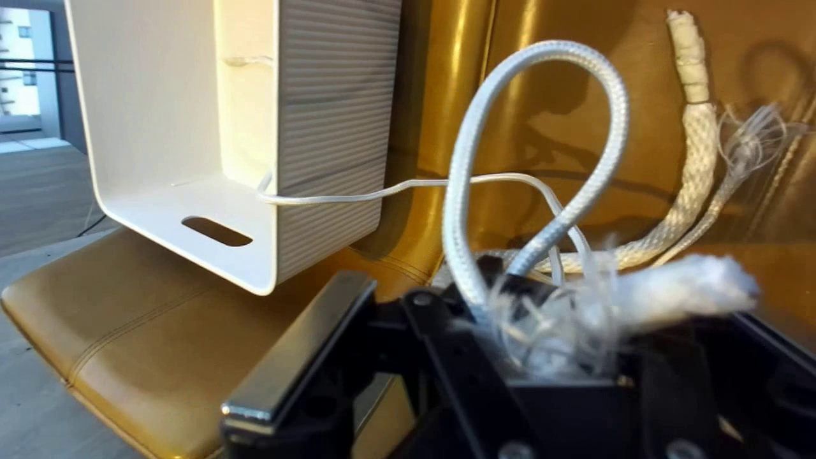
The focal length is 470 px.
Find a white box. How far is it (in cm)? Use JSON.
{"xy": [196, 122], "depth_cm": 59.0}
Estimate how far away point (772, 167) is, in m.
0.317
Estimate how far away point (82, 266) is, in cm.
50.8
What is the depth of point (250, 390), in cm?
9.2
